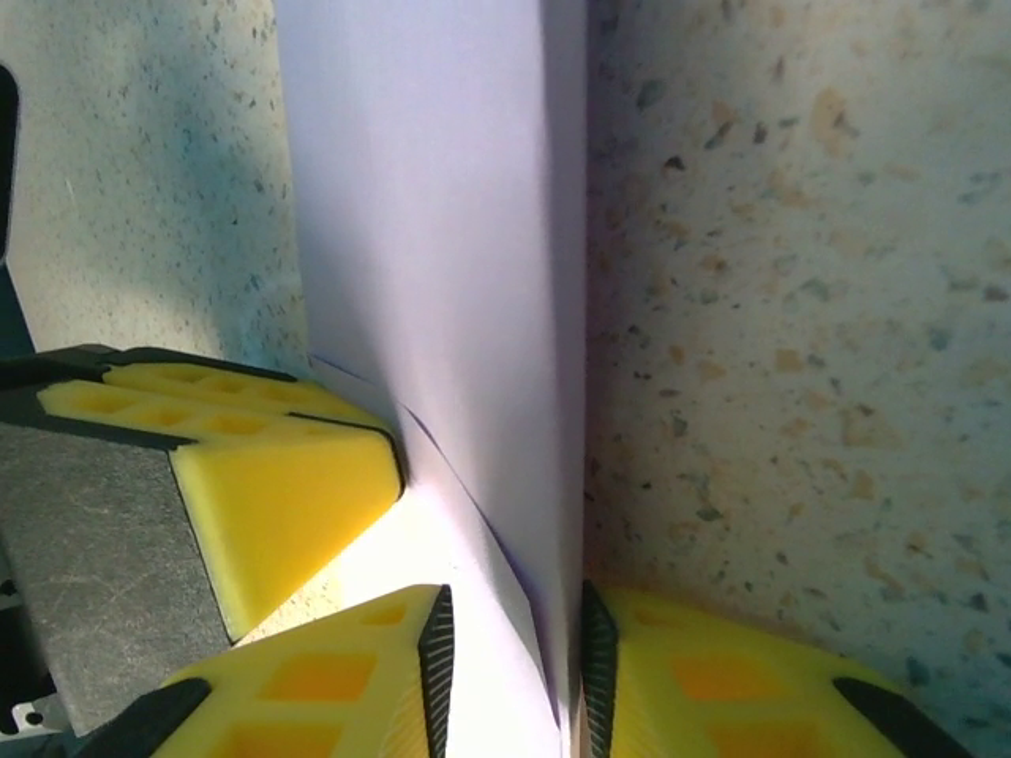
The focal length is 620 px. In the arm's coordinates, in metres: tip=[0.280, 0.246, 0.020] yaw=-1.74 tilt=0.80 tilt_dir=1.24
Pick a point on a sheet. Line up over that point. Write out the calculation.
Sheet: at (427, 237)
Going straight down, the gripper lands at: (541, 597)
Gap right in the picture ≈ -0.027 m
Gap up in the picture ≈ 0.053 m
Picture right, in the arm's axes = (cos(yaw), sin(yaw)) = (cos(-1.74), sin(-1.74)) = (-0.168, -0.986)
Picture up, in the arm's axes = (-sin(yaw), cos(yaw)) = (0.986, -0.168)
Move = gap right × picture right + gap up × picture up = -0.027 × (-0.168, -0.986) + 0.053 × (0.986, -0.168) = (0.057, 0.018) m
Target = tip + move = (0.280, 0.246) + (0.057, 0.018) = (0.337, 0.264) m
Length of the move = √(0.057² + 0.018²) = 0.060 m
Lined up to begin with (within 0.02 m)? 0.060 ≥ 0.02, so no
